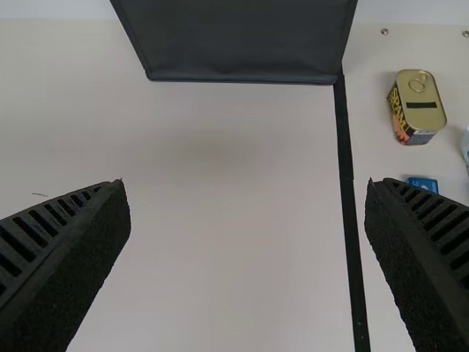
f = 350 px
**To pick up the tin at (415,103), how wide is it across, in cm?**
6.7

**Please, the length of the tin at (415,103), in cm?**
10.9

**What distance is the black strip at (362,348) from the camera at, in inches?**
15.2

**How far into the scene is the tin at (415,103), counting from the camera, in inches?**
18.6

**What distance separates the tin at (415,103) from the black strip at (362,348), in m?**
0.317

